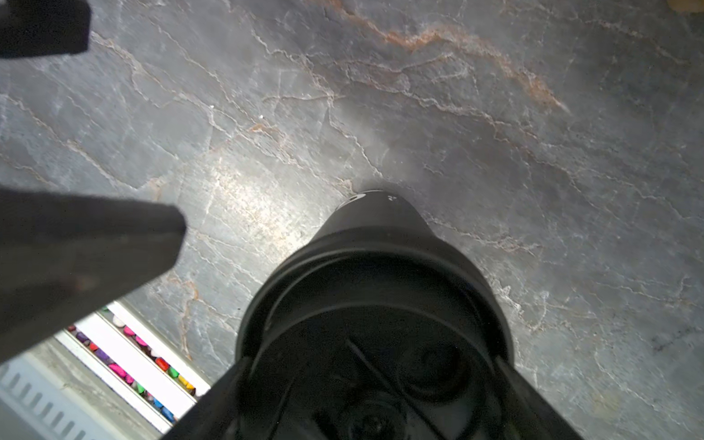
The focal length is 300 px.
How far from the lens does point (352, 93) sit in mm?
192

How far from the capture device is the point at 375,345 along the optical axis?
3.01 inches

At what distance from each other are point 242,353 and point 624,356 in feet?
0.80

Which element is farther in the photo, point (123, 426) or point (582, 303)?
point (123, 426)

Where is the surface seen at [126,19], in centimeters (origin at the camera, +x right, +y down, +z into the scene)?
(-14.8, -12.4, 20.3)

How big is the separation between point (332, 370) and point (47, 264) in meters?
0.06

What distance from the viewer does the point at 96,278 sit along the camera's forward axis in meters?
0.05

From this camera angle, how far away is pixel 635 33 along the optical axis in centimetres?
16.5

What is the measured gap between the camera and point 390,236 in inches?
3.37

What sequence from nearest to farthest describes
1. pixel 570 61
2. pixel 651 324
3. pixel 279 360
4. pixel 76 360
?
pixel 279 360 < pixel 570 61 < pixel 651 324 < pixel 76 360

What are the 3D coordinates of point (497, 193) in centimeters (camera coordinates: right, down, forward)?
(9.5, -1.6, 19.2)

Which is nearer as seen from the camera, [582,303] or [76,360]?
[582,303]

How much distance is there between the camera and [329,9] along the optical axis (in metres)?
0.18

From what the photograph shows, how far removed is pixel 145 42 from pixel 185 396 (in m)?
0.24

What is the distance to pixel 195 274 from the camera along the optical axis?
0.753ft

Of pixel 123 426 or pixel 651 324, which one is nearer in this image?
pixel 651 324

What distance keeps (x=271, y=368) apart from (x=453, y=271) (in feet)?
0.17

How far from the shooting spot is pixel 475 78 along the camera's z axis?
0.18m

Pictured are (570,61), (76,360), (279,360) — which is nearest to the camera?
(279,360)

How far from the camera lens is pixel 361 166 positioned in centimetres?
20.0

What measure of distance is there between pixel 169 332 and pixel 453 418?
0.23 m

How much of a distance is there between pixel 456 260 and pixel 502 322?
0.84 inches

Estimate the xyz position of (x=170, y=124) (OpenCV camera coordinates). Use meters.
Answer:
(-0.122, -0.061, 0.212)
